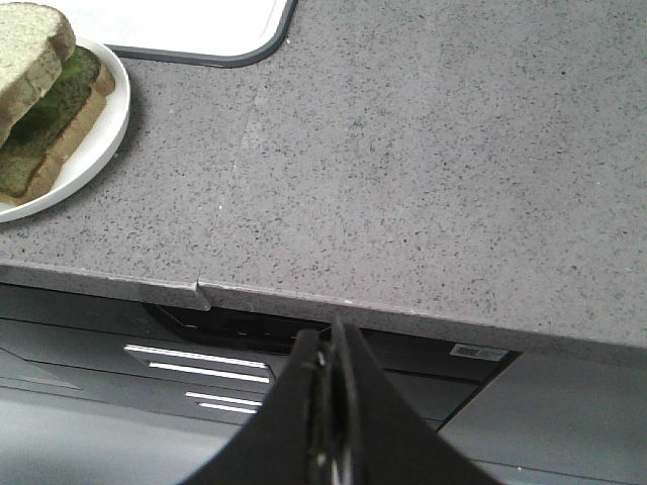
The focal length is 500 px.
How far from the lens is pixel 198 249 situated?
328 millimetres

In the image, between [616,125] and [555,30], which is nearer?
[616,125]

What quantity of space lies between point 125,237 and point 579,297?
289 millimetres

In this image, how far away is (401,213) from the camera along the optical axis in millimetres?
335

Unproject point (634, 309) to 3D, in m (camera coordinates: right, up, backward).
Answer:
(0.184, -0.046, -0.295)

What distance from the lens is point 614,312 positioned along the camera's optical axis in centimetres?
29.4

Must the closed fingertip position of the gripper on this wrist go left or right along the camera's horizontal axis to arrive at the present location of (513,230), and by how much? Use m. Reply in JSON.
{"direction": "right", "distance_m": 0.122}

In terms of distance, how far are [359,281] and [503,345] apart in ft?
0.324

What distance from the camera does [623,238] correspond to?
1.044 ft

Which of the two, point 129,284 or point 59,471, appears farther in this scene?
point 59,471

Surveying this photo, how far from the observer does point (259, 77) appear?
404mm

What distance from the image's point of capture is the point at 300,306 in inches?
12.50

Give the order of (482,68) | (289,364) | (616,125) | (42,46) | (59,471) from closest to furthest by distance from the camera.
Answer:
(289,364)
(42,46)
(616,125)
(482,68)
(59,471)

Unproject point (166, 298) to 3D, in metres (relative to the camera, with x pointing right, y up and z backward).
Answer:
(-0.104, -0.046, -0.336)

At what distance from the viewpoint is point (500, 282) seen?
30.7 centimetres

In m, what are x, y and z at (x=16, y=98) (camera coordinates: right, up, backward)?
(-0.187, 0.081, -0.309)

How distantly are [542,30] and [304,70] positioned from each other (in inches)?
7.91

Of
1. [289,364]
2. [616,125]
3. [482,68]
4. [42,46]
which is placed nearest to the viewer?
[289,364]

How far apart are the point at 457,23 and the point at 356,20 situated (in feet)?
0.282

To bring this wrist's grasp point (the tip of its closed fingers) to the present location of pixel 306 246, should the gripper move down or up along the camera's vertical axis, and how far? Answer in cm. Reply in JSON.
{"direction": "up", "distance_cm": 2.2}

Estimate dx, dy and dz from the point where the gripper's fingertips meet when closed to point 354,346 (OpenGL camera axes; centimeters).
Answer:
(0.4, 0.8, 1.5)

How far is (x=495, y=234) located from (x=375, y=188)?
0.278 feet

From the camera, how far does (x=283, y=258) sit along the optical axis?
12.67 inches

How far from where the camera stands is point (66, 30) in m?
0.339

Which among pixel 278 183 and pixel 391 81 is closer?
pixel 278 183

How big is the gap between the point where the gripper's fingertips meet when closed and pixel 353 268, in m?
0.201

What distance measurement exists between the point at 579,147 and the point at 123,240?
12.69 inches
